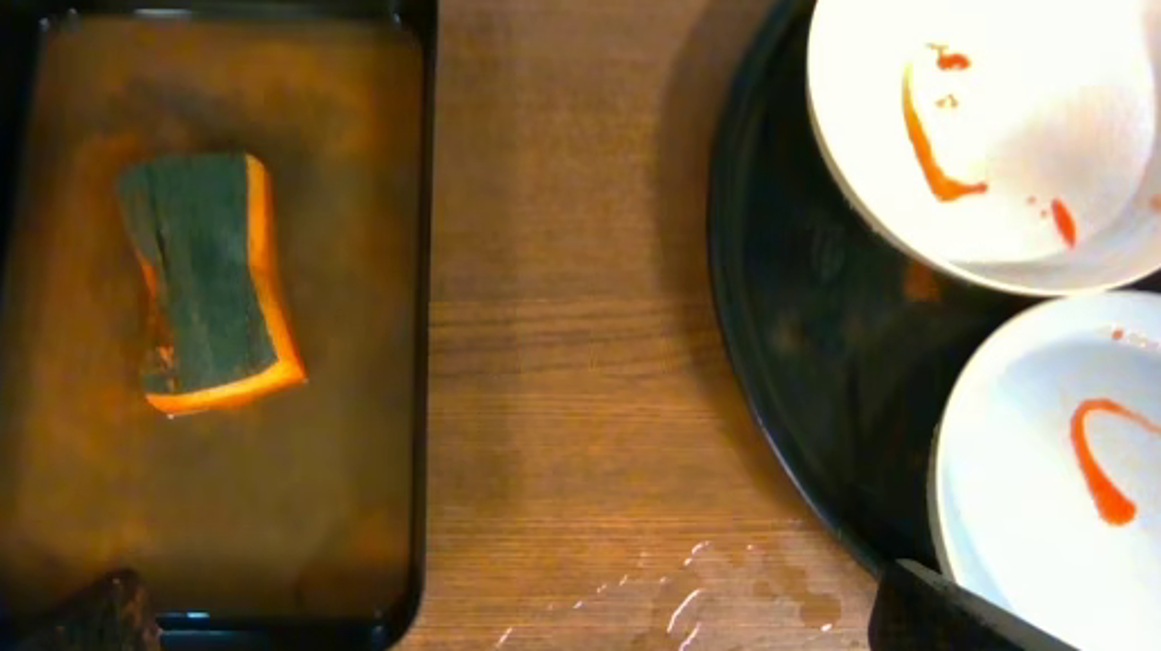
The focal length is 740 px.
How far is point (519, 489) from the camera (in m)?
0.291
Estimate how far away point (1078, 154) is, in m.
0.321
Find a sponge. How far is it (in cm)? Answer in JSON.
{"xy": [197, 212], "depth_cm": 27.4}
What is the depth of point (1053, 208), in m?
0.316
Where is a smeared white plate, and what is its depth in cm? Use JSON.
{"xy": [1085, 113], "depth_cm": 32.4}
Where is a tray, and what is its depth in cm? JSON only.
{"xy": [855, 332], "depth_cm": 30.5}
